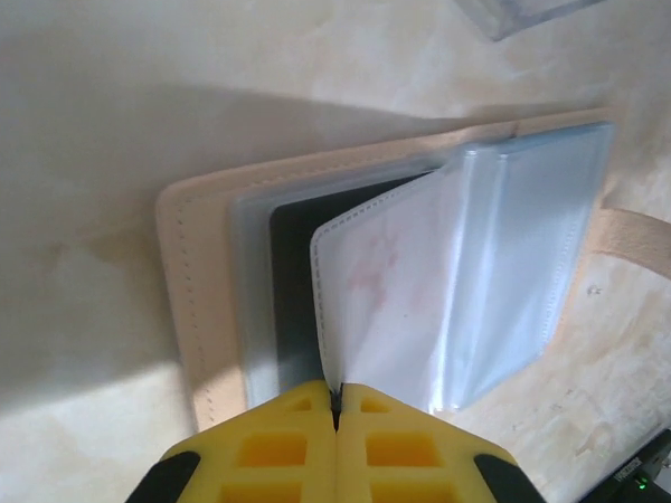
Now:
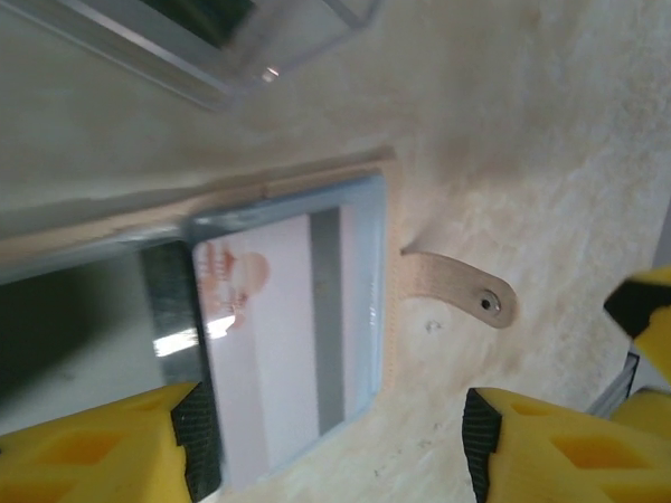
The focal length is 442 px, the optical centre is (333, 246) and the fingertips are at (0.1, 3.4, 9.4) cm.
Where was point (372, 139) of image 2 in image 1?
[598, 87]
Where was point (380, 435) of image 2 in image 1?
[526, 391]
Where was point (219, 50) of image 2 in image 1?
out of view
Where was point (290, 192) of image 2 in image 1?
[534, 132]
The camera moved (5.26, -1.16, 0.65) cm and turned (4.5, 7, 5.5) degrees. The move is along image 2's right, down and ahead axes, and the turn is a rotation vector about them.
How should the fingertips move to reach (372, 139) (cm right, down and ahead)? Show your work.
In image 1: (598, 87)
Lens distortion: small
With the camera's turn undone = (598, 87) rotated by (-4.5, -7, -5.5) degrees = (511, 113)
Parallax in x = 511 − 372 = 139 px
Pixels from centre = 511 − 333 = 178 px
Depth = (focal length × move right − pixels from centre × move ahead) / parallax = (442 × 5.26 − 178 × 0.65) / 139 = (2324.92 − 115.7) / 139 = 2209.22 / 139 = 15.9 cm
Right of the camera = (x − centre x) × depth / focal length = (372 − 333) × 15.9 / 442 = 1.4 cm
Down from the camera = (y − centre y) × depth / focal length = (139 − 246) × 15.9 / 442 = -3.8 cm
Offset = (right, down, depth) − fingertips = (1.4, -3.8, 15.9) − (0.1, 3.4, 9.4) = (1.3, -7.2, 6.5) cm
Between the fingers? no
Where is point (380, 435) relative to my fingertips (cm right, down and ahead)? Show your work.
In image 1: (526, 391)
Lens distortion: small
With the camera's turn undone = (526, 391) rotated by (-4.5, -7, -5.5) degrees = (483, 406)
Parallax in x = 483 − 380 = 103 px
Pixels from centre = 483 − 333 = 150 px
Depth = (focal length × move right − pixels from centre × move ahead) / parallax = (442 × 5.26 − 150 × 0.65) / 103 = (2324.92 − 97.5) / 103 = 2227.42 / 103 = 21.6 cm
Right of the camera = (x − centre x) × depth / focal length = (380 − 333) × 21.6 / 442 = 2.3 cm
Down from the camera = (y − centre y) × depth / focal length = (435 − 246) × 21.6 / 442 = 9.2 cm
Offset = (right, down, depth) − fingertips = (2.3, 9.2, 21.6) − (0.1, 3.4, 9.4) = (2.2, 5.8, 12.2) cm
Between the fingers? no
